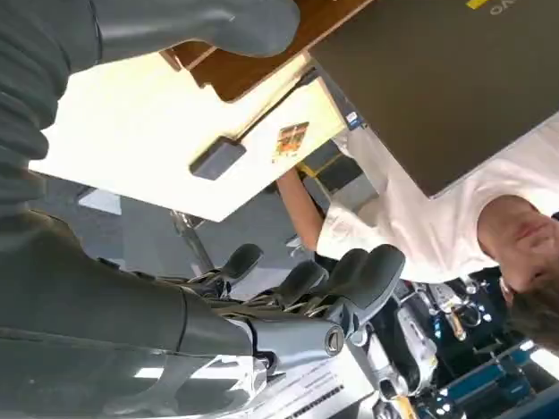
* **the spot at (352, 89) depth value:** 377 millimeters
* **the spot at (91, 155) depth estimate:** 427 millimeters
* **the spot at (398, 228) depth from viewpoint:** 838 millimeters
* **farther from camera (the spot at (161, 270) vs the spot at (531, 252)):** the spot at (161, 270)
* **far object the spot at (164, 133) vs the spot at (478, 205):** the spot at (478, 205)
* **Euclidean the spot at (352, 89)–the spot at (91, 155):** 283 millimeters
